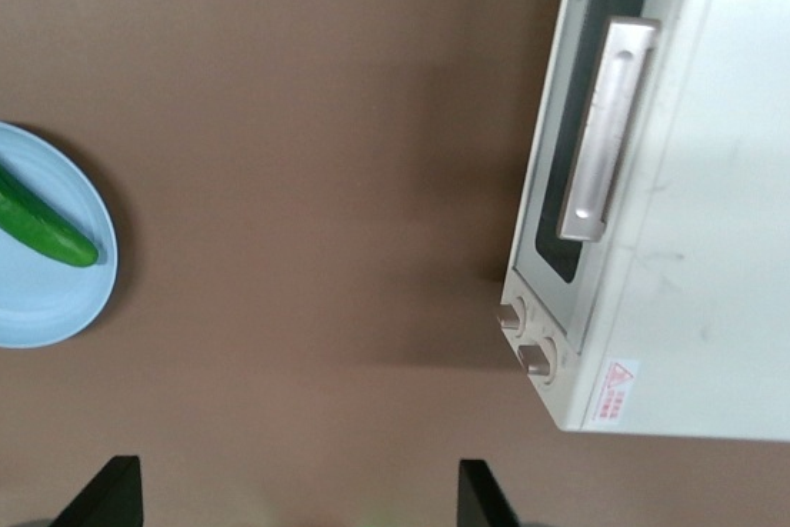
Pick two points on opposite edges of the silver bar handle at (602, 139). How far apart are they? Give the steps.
True size ≈ 13.3 cm
Opposite edges: (576, 240), (635, 18)
Size in pixels = √((635 − 576)² + (240 − 18)²) = 230 px
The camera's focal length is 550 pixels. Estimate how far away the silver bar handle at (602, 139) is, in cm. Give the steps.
Depth = focal length × true size / size in pixels = 550 × 13.3 / 230 = 31.8 cm
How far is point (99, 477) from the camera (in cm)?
12.5
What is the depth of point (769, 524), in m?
0.733
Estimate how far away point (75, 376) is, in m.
0.599
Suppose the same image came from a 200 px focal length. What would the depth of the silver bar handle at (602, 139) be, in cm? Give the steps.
Depth = focal length × true size / size in pixels = 200 × 13.3 / 230 = 11.6 cm
